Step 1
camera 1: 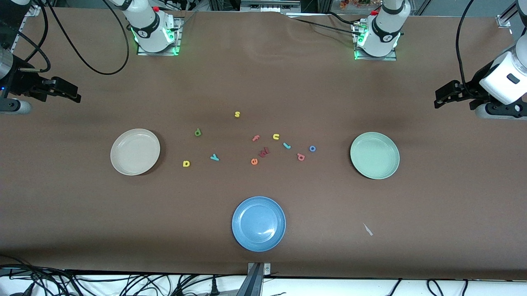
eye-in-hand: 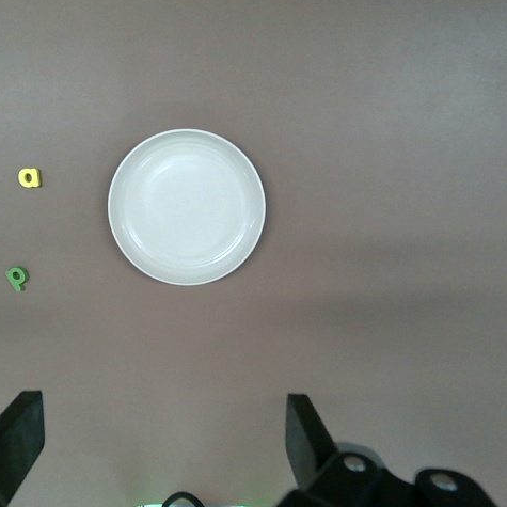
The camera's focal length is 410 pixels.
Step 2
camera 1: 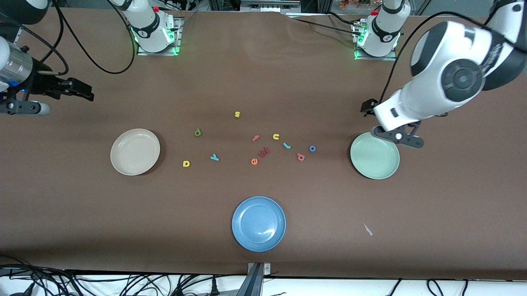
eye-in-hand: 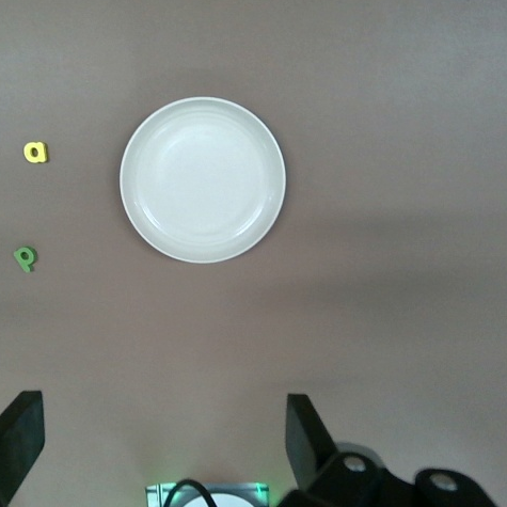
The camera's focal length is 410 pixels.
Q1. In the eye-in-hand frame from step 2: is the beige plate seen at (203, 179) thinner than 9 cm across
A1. no

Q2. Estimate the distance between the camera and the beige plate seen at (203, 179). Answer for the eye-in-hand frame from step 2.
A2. It's 51.4 cm away.

